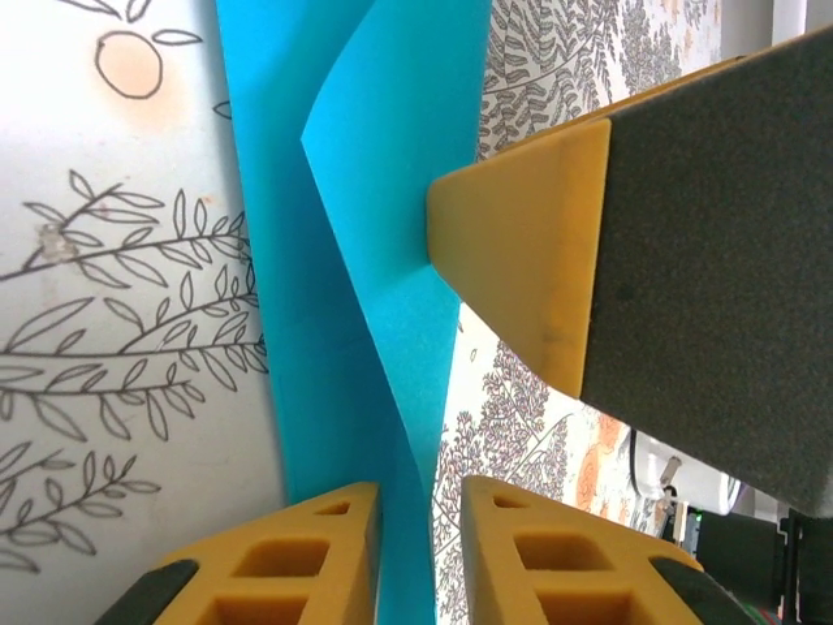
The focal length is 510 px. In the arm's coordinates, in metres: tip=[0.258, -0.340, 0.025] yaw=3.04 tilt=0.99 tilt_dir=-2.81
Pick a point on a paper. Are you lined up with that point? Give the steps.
Paper: at (352, 261)
Spot straight below the gripper: (383, 491)
Gap right in the image: about -0.010 m
Gap up in the image: about 0.044 m
Image right, in the arm's axes = (cos(yaw), sin(yaw)) = (cos(3.04), sin(3.04)) = (-0.995, 0.101)
Image up, in the arm's axes = (-sin(yaw), cos(yaw)) = (-0.101, -0.995)
Move = gap right * image right + gap up * image up = -0.010 * (-0.995, 0.101) + 0.044 * (-0.101, -0.995) = (0.006, -0.045) m
Target = tip + move = (0.258, -0.340) + (0.006, -0.045) = (0.264, -0.385) m
Distance to move = sqrt(0.006^2 + (-0.045)^2) = 0.045 m
Lined up (within 0.02 m)? 0.045 >= 0.02, so no
